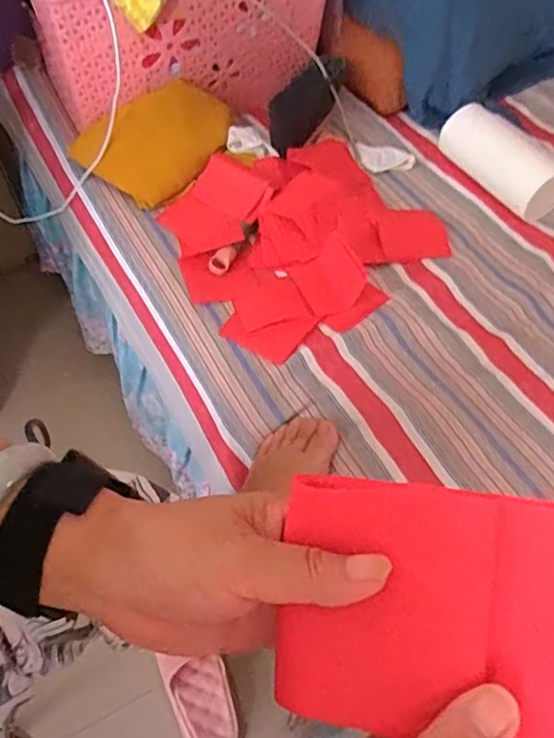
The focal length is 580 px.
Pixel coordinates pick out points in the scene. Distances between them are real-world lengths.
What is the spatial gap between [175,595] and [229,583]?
20 millimetres

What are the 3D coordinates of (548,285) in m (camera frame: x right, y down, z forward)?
(0.318, -0.096, 0.716)

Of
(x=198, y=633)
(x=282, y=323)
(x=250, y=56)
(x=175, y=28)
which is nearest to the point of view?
(x=198, y=633)

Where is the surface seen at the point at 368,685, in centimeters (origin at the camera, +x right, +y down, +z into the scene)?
(3.5, 12.2, 21.9)

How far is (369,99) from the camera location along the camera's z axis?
0.918 m

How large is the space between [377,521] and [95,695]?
0.849 meters

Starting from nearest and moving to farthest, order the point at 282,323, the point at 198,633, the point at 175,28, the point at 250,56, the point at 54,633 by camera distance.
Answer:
the point at 198,633 < the point at 54,633 < the point at 282,323 < the point at 175,28 < the point at 250,56

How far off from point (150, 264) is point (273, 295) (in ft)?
0.592

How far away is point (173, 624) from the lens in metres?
0.230

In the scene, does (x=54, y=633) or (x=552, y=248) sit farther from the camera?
(x=552, y=248)

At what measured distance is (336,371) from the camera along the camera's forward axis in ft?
2.128

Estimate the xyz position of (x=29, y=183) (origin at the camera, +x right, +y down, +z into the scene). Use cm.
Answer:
(-43.0, -31.9, 99.7)

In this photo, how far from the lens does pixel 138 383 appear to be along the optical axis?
33.53 inches

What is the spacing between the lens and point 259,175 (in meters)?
0.759

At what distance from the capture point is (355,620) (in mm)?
226

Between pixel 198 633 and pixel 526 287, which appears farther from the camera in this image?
pixel 526 287

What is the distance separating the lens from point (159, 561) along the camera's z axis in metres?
0.214

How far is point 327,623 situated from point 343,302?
49.7 cm

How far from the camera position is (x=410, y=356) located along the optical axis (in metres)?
0.657

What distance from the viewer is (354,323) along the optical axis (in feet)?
2.247

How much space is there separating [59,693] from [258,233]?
76.0 cm

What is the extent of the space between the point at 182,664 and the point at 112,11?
881 millimetres

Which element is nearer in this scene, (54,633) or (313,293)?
(54,633)
